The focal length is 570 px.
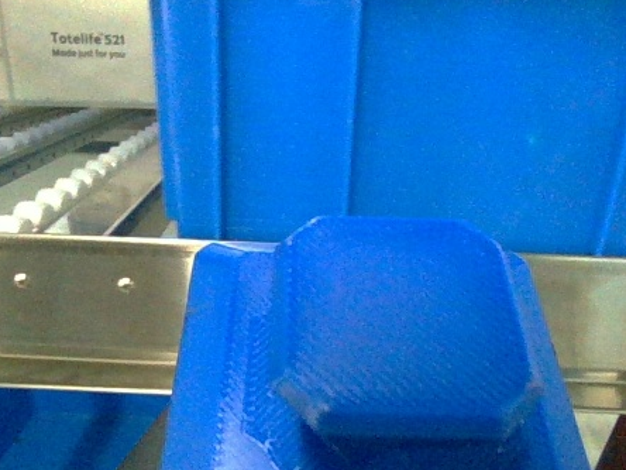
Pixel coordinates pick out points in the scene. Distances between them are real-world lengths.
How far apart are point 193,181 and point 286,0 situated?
99mm

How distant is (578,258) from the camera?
0.959ft

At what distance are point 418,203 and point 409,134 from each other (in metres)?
0.036

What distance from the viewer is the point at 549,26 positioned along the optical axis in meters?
0.266

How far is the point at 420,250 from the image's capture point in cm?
6.9

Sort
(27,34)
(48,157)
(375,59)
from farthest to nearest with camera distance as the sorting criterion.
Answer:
(27,34) → (48,157) → (375,59)

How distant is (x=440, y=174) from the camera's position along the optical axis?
29.0cm

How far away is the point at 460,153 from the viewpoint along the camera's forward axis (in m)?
0.287

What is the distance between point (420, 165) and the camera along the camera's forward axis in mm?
288

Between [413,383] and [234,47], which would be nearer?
[413,383]

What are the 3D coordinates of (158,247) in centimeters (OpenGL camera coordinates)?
(-7.8, -0.7, -28.6)

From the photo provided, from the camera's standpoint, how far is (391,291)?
2.54 inches

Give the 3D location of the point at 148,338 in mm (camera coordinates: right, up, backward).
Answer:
(-90, -57, -307)

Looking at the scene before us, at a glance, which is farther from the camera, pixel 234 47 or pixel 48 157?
pixel 48 157

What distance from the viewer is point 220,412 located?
0.202ft

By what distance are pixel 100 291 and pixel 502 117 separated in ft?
0.731

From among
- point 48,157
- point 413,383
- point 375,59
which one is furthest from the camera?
point 48,157

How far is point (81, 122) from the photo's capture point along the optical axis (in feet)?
2.839

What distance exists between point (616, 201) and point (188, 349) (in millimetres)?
285

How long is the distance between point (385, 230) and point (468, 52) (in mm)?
225

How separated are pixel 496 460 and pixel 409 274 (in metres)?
0.022

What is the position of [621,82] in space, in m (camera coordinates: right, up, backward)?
(0.145, 0.072, -0.275)

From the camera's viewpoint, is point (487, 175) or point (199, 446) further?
point (487, 175)
